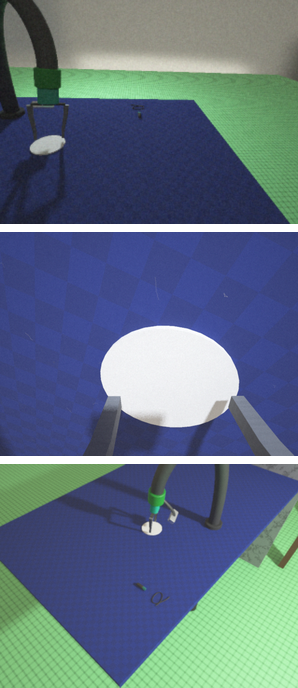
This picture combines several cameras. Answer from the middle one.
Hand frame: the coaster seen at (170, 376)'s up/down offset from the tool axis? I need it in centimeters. 0.8 up
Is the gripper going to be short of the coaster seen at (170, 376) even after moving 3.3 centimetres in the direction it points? No.
